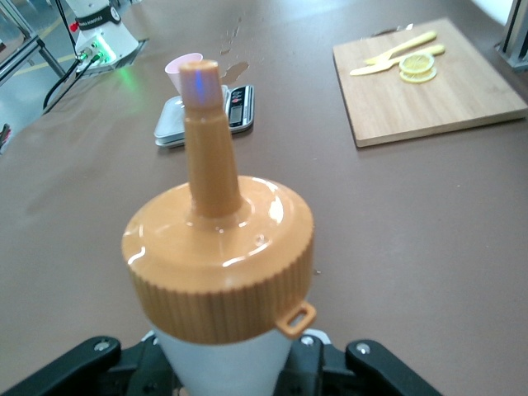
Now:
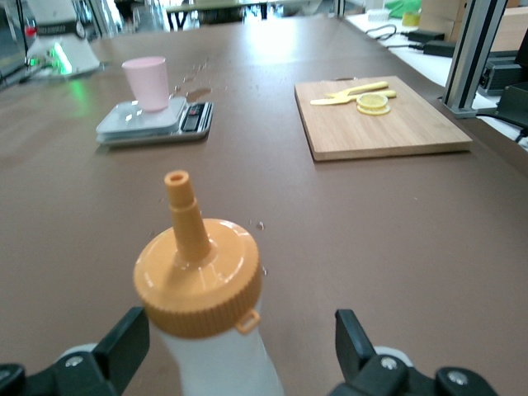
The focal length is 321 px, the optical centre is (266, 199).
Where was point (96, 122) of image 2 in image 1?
[151, 118]
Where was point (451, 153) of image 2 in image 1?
[503, 123]
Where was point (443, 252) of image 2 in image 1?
[481, 246]
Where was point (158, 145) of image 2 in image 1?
hidden
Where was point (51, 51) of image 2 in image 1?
[95, 43]
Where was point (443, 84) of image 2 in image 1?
[503, 22]
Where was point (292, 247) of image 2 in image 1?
[339, 246]
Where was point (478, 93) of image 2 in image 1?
out of view
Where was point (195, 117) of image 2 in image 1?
[238, 107]
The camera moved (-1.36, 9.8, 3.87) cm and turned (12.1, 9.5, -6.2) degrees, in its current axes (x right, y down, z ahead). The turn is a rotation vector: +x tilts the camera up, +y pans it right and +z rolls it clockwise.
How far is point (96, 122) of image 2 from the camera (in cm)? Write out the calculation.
Match in image 1: (151, 118)
Lens distortion: small
Without the rotation = (151, 118) rotated by (-12.1, -9.5, 6.2) degrees = (98, 169)
Disparity in y = 169 - 122 = 47 px
Pixels from centre = 169 - 199 = -30 px
Depth = (focal length * move down - pixels from centre * move ahead) / disparity = (321 * 9.8 - (-30) * 3.87) / 47 = (3145.8 - (-116.1)) / 47 = 3261.9 / 47 = 69.4 cm
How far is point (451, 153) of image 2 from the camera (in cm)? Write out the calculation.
Match in image 1: (503, 123)
Lens distortion: small
Without the rotation = (503, 123) rotated by (-12.1, -9.5, 6.2) degrees = (428, 216)
Disparity in y = 216 - 153 = 63 px
Pixels from centre = 216 - 199 = 17 px
Depth = (focal length * move down - pixels from centre * move ahead) / disparity = (321 * 9.8 - 17 * 3.87) / 63 = (3145.8 - 65.79) / 63 = 3080.01 / 63 = 48.9 cm
